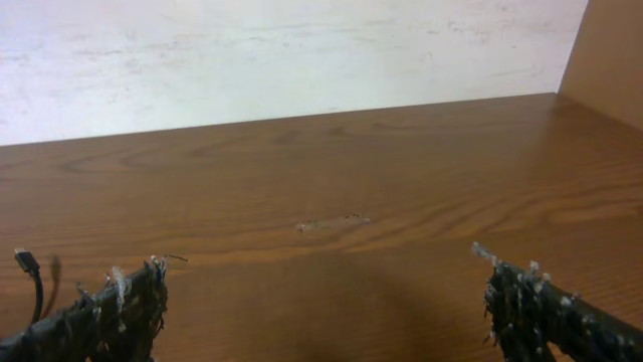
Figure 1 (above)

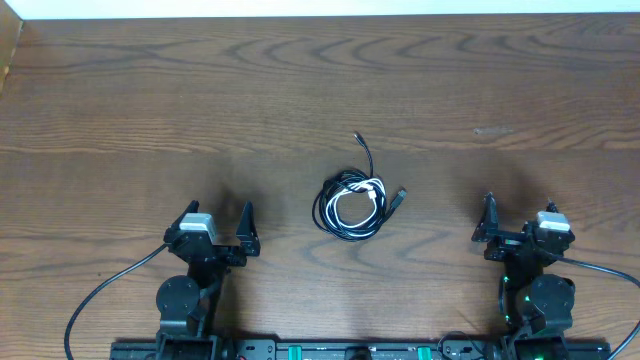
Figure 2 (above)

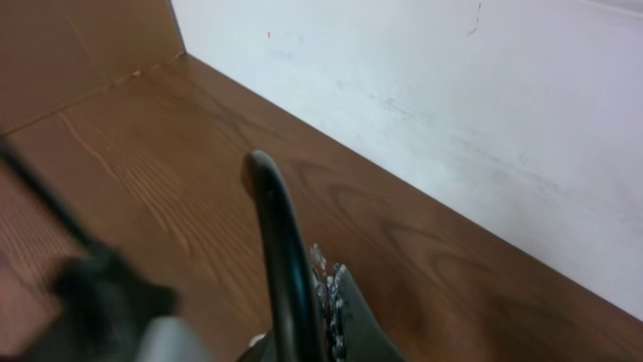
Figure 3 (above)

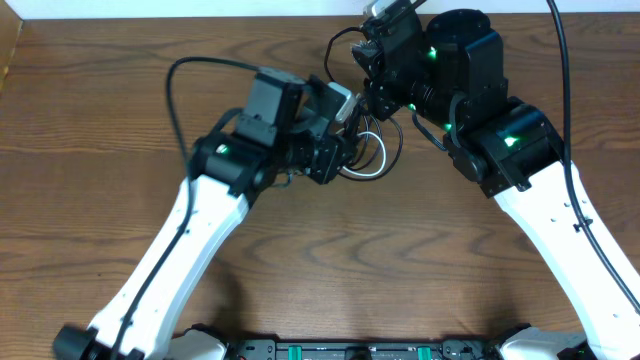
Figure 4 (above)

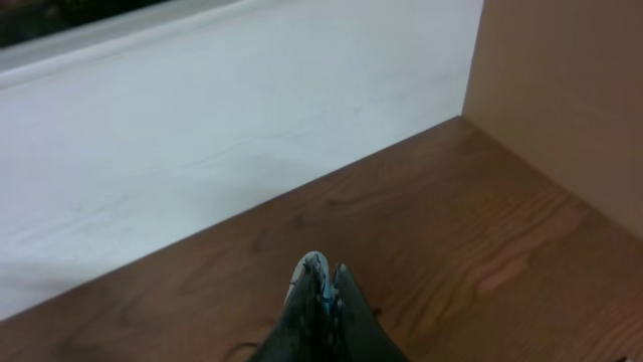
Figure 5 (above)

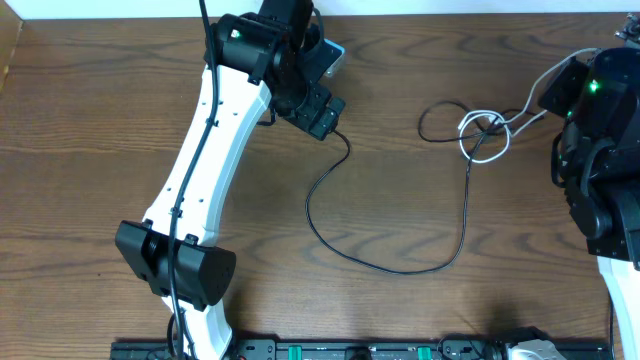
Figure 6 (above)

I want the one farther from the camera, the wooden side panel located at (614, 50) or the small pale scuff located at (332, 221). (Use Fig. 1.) the wooden side panel
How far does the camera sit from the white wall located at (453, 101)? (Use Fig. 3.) 44.9 cm
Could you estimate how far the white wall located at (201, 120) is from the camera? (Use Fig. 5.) 49.9 cm
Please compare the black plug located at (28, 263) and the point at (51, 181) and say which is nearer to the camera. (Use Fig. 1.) the black plug located at (28, 263)
